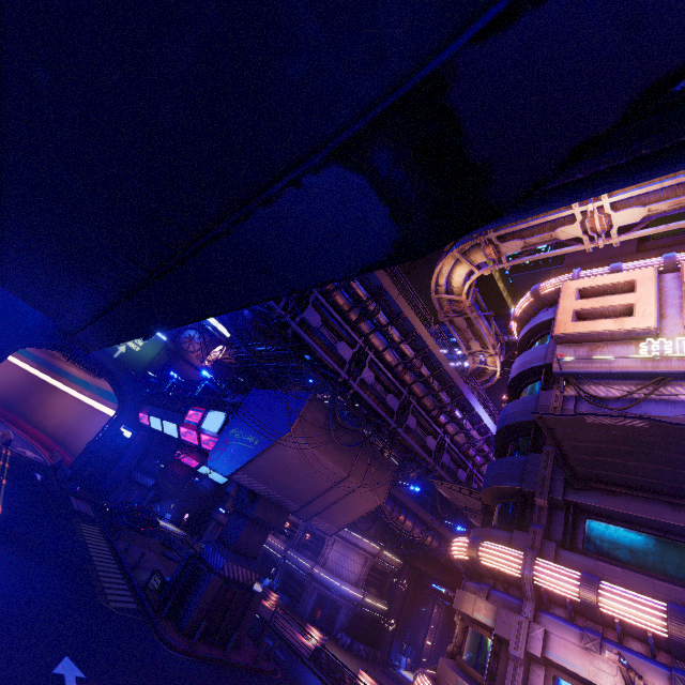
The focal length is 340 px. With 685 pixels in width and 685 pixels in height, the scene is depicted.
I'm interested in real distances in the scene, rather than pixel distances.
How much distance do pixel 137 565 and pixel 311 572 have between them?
62.7 feet

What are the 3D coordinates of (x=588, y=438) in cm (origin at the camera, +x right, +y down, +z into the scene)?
(738, 288, 1030)

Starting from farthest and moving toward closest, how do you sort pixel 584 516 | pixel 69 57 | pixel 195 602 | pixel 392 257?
pixel 195 602
pixel 584 516
pixel 69 57
pixel 392 257

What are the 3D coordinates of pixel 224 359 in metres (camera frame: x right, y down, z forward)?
(-18.09, 2.54, 52.38)

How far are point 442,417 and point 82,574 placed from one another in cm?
2337

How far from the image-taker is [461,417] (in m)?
24.2

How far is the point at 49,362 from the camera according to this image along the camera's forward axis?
57.9 metres

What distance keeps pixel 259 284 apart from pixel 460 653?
18608mm

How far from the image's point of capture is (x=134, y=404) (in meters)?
42.3

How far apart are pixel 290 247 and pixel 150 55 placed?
292mm

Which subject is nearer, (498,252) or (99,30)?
(99,30)

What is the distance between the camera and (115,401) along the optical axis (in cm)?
4816

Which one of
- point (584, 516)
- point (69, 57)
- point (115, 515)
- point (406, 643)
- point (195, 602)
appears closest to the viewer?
point (69, 57)

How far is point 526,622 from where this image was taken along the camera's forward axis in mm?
10516

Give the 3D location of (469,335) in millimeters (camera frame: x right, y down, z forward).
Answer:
(9732, -534, 26281)

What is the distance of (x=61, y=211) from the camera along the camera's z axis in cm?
93

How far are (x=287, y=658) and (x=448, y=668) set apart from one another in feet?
54.6

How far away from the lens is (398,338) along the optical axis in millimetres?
20156

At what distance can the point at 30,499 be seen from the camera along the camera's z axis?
25719 mm

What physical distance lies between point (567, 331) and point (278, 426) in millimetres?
15667

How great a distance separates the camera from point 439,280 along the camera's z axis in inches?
929

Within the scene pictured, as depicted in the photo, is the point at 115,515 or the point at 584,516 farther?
the point at 115,515

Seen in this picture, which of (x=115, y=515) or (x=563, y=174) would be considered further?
(x=115, y=515)
